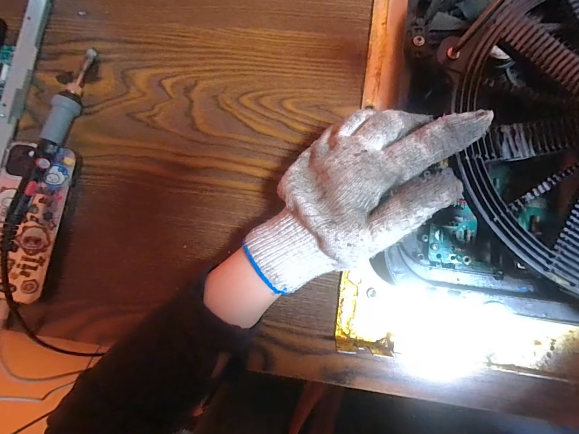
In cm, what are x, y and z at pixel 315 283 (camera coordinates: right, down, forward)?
(2.3, 5.8, 26.8)

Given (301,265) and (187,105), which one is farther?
(187,105)

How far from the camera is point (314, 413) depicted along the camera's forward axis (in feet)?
1.562

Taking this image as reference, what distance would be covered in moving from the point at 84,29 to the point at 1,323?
0.289m

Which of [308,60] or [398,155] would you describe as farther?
[308,60]

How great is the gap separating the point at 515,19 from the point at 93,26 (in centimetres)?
36.9

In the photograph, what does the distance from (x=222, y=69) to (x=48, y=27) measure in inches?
7.19

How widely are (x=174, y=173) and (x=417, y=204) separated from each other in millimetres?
214

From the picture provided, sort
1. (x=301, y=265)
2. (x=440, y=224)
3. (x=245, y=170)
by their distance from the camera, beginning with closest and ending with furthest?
(x=301, y=265) → (x=440, y=224) → (x=245, y=170)

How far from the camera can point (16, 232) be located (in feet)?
0.843

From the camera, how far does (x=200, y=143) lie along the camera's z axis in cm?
28.8

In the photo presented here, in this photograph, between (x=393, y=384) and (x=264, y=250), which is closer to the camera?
(x=264, y=250)

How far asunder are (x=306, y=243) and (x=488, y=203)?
0.120 m

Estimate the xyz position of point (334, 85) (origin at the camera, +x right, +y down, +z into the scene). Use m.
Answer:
(0.043, -0.124, 0.289)

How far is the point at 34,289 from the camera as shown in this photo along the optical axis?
26.3cm

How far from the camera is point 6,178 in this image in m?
0.273

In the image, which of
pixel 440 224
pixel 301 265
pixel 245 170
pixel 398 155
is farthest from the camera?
pixel 245 170

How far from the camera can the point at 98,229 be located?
0.917 ft

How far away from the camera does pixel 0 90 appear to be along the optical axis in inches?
11.51

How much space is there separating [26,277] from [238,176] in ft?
0.664

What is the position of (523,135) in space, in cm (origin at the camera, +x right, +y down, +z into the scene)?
(15.5, -5.4, 20.1)

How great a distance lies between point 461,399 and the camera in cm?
24.7

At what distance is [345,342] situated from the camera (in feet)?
0.823
